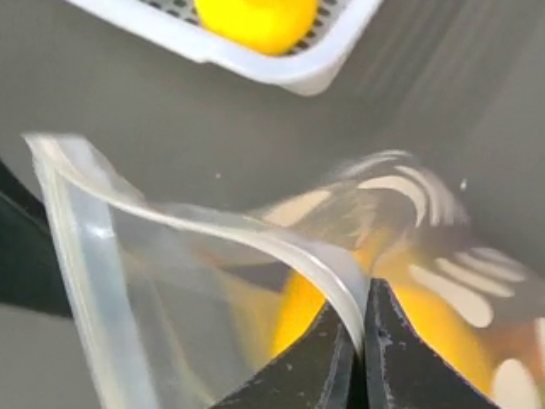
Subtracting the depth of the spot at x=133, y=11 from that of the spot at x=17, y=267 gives -18 cm.
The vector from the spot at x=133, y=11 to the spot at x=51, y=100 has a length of 15 cm.
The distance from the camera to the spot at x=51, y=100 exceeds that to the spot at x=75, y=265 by 32 cm.
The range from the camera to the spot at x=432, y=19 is 44 cm.
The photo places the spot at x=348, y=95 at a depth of 44 cm.
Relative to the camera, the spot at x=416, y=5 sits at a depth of 45 cm.
